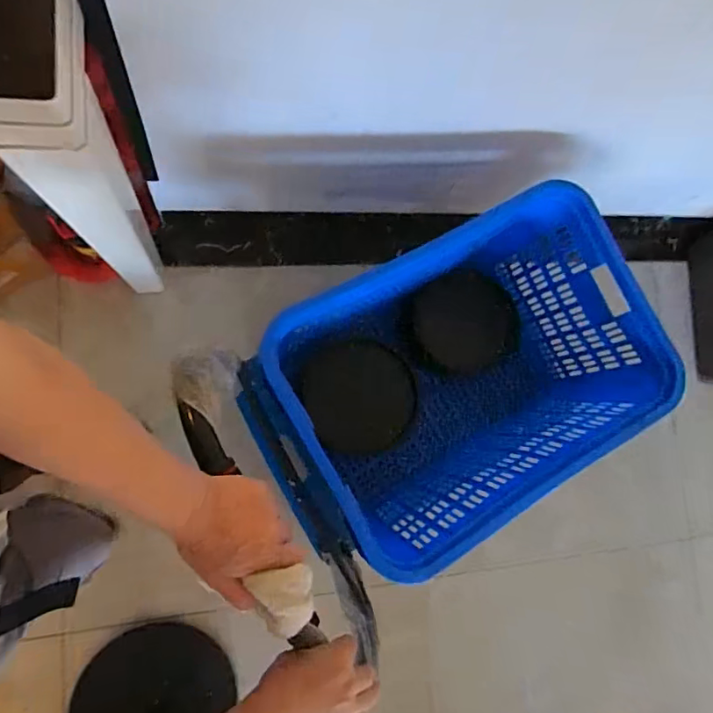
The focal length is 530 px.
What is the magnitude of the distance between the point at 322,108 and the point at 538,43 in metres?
0.326

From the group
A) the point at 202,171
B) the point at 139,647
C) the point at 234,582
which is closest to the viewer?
the point at 234,582

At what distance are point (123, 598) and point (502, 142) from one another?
4.031 feet

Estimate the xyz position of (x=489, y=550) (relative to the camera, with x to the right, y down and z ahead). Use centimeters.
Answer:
(33.5, 48.9, 133.1)

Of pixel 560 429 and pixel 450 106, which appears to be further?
pixel 560 429

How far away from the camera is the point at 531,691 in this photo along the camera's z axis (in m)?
1.099

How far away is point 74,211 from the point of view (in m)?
0.806

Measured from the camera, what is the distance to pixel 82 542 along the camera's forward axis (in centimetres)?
66.5

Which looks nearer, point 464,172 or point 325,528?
point 325,528

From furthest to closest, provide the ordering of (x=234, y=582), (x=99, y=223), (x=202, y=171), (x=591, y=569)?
1. (x=591, y=569)
2. (x=202, y=171)
3. (x=99, y=223)
4. (x=234, y=582)

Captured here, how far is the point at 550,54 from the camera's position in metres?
0.780

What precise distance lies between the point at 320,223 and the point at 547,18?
2.217 ft

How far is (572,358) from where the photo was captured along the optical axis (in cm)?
114.5

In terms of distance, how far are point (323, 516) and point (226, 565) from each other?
1.212 ft

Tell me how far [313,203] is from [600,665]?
1.184 meters

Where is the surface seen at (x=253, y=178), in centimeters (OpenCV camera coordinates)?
(-20.4, -35.2, 104.8)

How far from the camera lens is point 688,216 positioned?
1.428m

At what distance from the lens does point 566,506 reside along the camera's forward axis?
1.356 meters

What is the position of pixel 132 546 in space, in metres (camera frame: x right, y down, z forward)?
(-0.507, 0.430, 1.196)

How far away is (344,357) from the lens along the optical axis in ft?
3.666

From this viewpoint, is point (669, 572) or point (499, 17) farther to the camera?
point (669, 572)

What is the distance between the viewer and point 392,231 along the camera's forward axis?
4.279ft

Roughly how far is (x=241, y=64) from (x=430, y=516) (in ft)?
2.509
